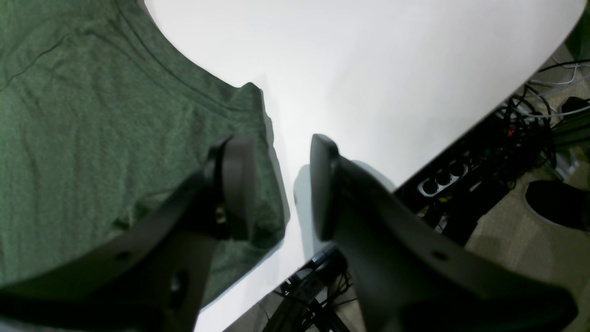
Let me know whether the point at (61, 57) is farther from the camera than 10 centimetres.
yep
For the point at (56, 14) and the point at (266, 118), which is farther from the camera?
The point at (56, 14) is further away.
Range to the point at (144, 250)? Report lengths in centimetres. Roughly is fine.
Approximately 6 centimetres.
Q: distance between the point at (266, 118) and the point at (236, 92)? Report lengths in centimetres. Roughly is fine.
The distance is about 3 centimetres.
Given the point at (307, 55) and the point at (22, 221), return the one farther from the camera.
That would be the point at (22, 221).
